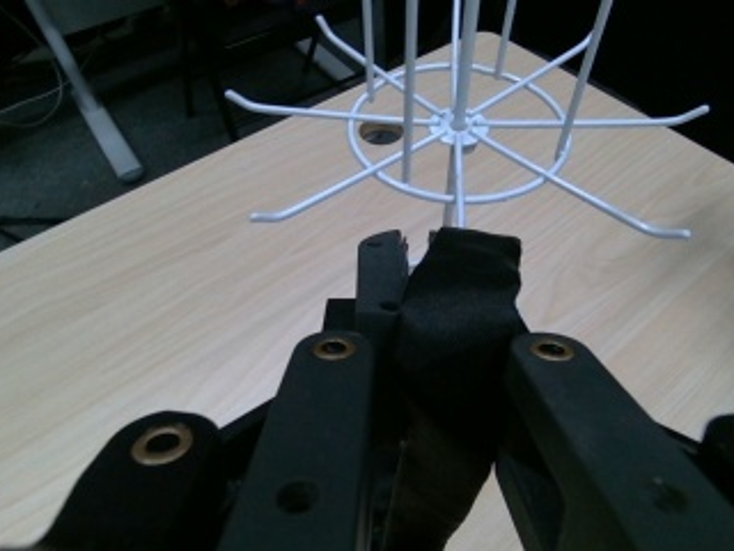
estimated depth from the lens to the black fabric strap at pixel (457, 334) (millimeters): 87
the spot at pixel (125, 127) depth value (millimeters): 1568
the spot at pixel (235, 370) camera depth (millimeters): 384
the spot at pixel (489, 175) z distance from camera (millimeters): 503
